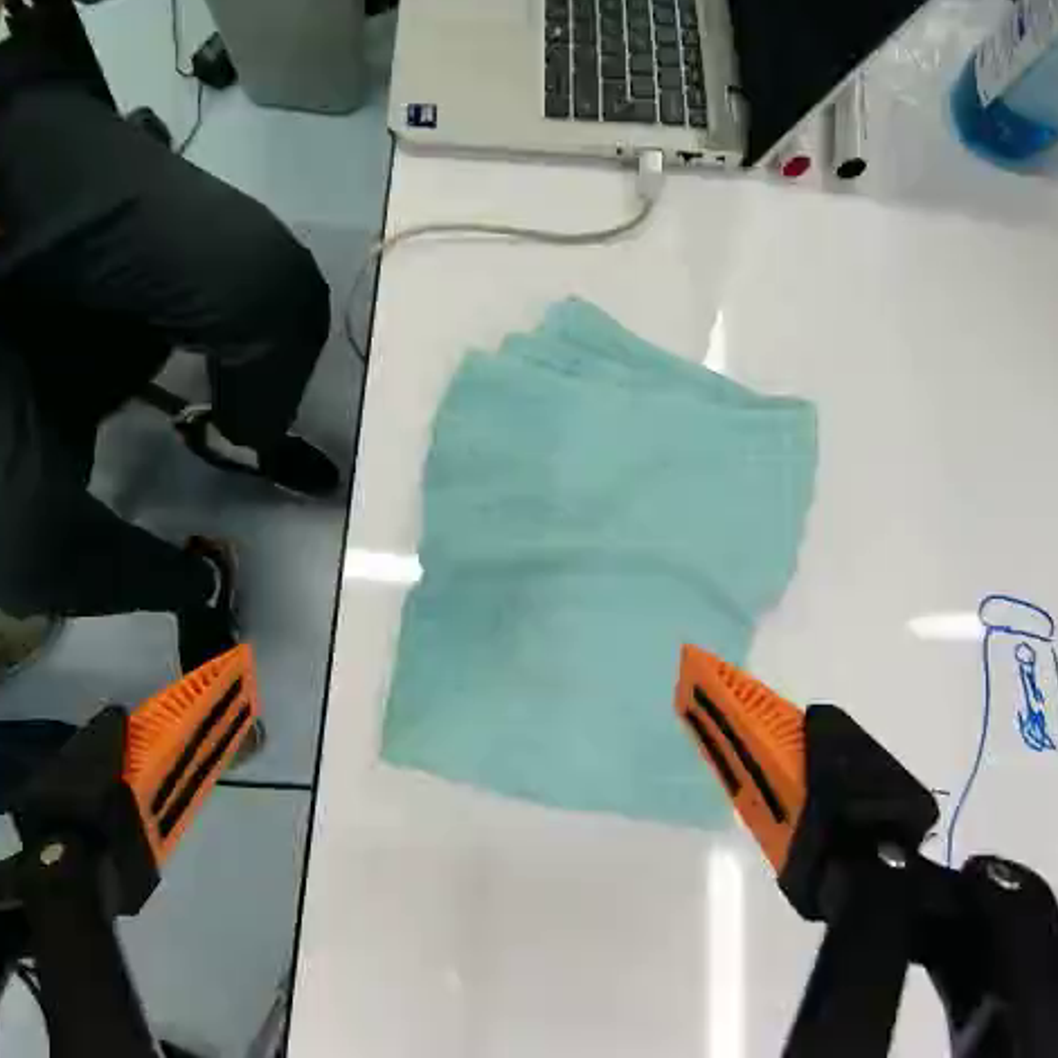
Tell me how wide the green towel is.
17.3 centimetres.
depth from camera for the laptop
34.6 centimetres.
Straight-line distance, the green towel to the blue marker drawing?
23.5 centimetres.
